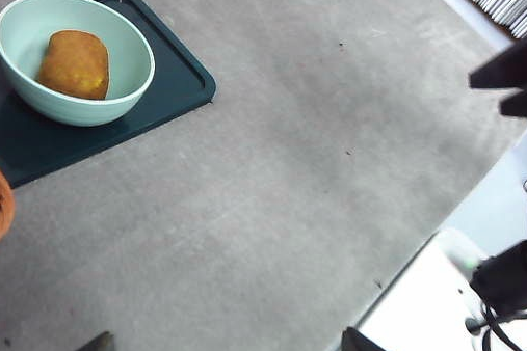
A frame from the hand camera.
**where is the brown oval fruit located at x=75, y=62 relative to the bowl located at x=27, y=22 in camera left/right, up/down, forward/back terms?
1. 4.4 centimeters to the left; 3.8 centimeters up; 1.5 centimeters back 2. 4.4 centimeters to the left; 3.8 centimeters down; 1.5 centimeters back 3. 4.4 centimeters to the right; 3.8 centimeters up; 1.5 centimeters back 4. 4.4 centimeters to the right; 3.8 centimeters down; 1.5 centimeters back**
4. 4.4 centimeters to the right; 3.8 centimeters down; 1.5 centimeters back

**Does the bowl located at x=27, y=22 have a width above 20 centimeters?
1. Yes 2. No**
2. No

